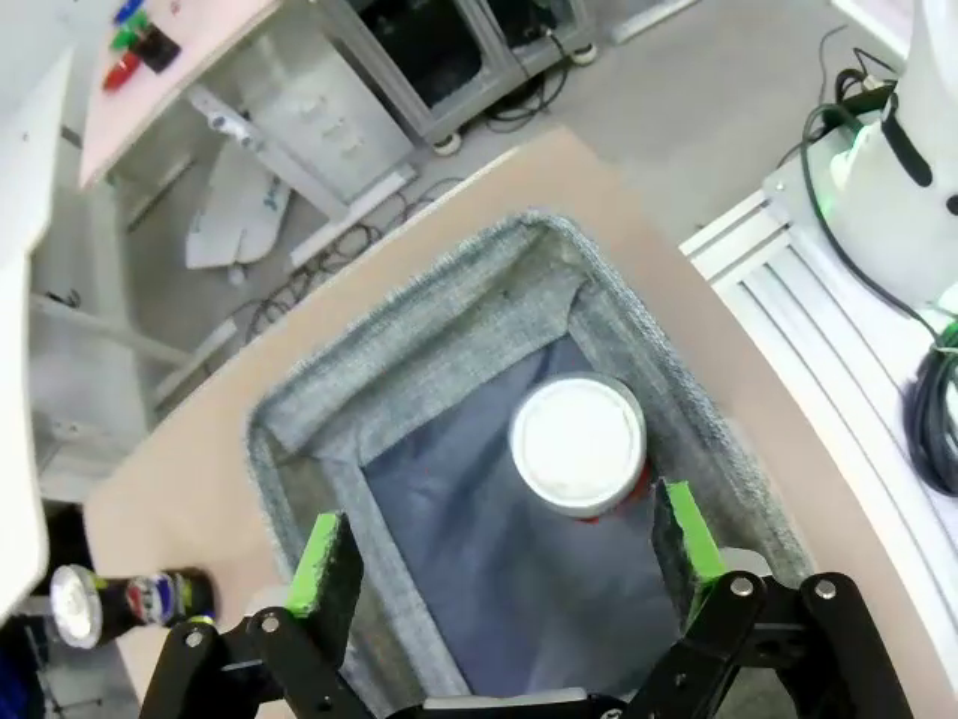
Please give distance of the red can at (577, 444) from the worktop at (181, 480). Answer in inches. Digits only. 14.6
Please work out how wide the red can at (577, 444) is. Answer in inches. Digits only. 1.9
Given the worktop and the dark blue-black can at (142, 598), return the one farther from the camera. worktop
